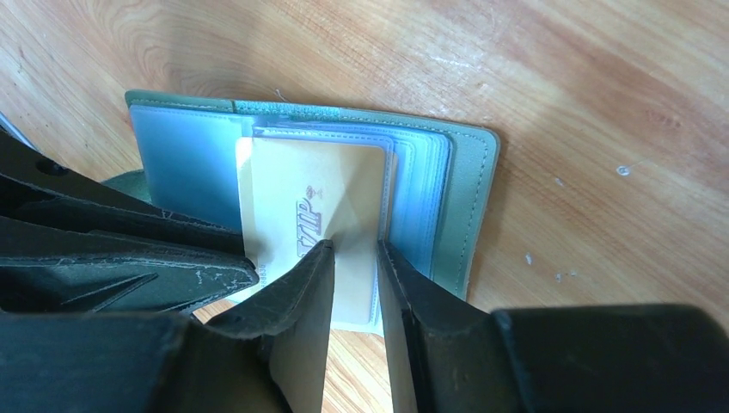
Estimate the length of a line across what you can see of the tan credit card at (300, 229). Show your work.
True size ≈ 5.5 cm
Opposite edges: (243, 225), (377, 235)
Size in the image = sqrt((377 - 243)^2 + (235 - 225)^2) = 134 px
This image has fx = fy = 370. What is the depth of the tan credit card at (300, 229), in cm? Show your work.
Depth = focal length * true size / size in the image = 370 * 5.5 / 134 = 15.2 cm
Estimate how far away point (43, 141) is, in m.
0.308
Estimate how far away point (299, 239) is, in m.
0.150
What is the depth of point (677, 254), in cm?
10.4
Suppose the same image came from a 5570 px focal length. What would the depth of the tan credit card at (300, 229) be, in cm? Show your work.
Depth = focal length * true size / size in the image = 5570 * 5.5 / 134 = 228.6 cm
